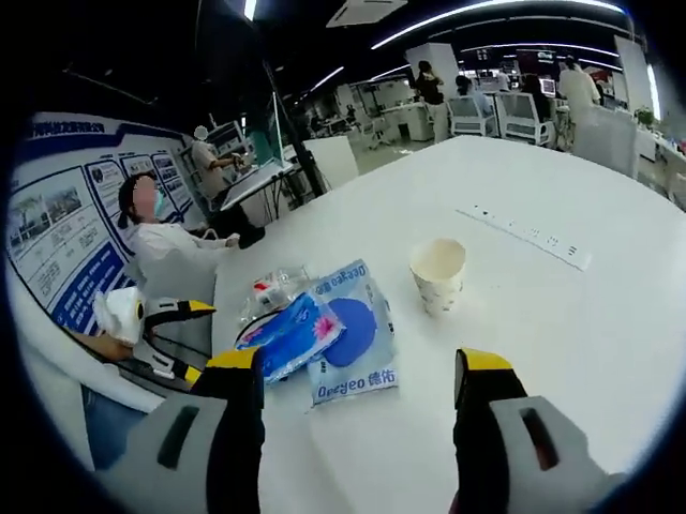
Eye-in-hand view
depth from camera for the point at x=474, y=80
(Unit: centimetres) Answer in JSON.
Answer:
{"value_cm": 231.7}
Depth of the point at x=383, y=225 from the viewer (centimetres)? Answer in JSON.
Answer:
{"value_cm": 48.4}
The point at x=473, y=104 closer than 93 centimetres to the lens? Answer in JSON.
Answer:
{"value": false}
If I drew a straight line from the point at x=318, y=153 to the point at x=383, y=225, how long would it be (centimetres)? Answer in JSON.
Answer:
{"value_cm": 183.8}
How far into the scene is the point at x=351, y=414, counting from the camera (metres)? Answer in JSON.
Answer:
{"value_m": 0.200}
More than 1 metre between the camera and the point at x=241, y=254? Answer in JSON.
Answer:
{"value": false}
